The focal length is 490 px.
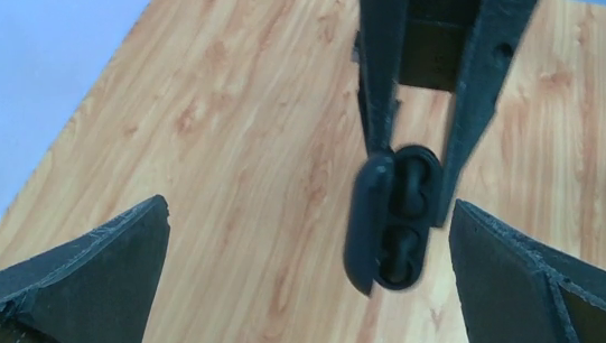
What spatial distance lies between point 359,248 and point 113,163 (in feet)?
1.555

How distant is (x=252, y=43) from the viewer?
681 millimetres

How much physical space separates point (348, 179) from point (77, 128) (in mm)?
354

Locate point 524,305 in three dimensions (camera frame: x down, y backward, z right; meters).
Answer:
(0.026, -0.095, 0.044)

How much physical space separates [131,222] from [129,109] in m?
0.557

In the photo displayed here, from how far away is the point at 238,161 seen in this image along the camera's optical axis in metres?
0.591

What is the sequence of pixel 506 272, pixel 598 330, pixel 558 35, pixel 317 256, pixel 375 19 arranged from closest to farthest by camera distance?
pixel 598 330, pixel 506 272, pixel 375 19, pixel 317 256, pixel 558 35

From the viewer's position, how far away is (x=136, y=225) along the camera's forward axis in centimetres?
12.0

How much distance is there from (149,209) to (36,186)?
535 millimetres

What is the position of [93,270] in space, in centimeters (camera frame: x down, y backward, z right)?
(2.0, -9.8, -4.2)

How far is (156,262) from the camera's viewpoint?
13.8 cm

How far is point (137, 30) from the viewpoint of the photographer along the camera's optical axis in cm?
70.2

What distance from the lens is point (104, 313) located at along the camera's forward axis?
10.4 centimetres

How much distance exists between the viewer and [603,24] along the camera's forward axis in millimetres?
667

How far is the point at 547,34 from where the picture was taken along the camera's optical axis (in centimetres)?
66.3

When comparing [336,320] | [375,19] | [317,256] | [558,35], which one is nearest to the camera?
[375,19]

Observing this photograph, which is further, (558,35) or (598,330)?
(558,35)

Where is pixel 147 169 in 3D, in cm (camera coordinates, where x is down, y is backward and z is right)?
(-0.2, -59.2, -18.9)

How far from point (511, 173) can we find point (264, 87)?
326 mm

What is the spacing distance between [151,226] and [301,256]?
1.340 ft

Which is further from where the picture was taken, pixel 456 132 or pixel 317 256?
pixel 317 256

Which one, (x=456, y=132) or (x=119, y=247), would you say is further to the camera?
(x=456, y=132)

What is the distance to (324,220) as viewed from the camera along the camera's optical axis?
0.550 metres
